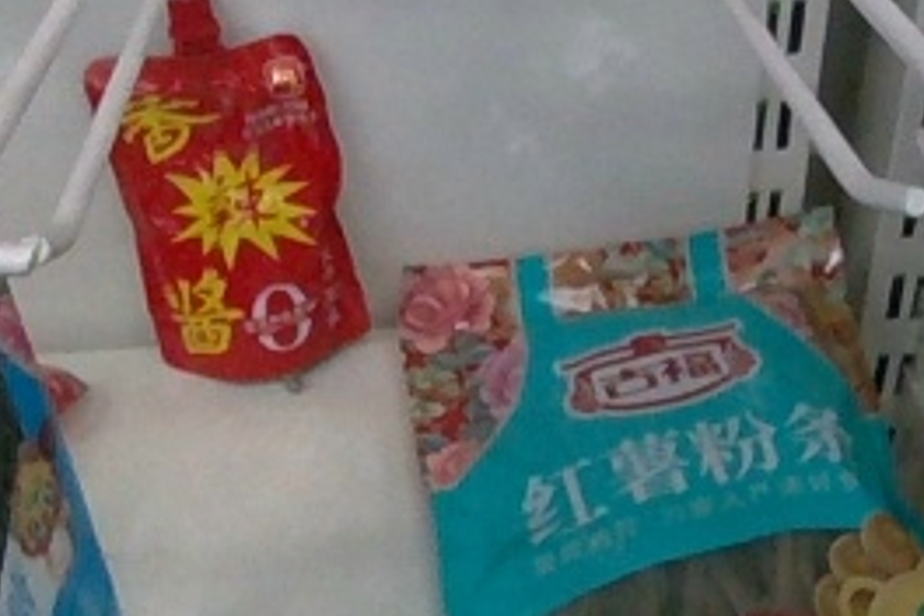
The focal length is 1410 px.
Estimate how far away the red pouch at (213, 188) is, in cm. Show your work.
Physical span ~ 9.1 cm
Opposite edges: (127, 211), (337, 156)
Span in pixels = sqrt((337 - 127)**2 + (211 - 156)**2) = 217 px
Depth = focal length * physical span / span in pixels = 1410 * 9.1 / 217 = 59.1 cm
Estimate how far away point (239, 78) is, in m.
0.570
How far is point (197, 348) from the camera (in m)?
0.611
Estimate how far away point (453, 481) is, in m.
0.544
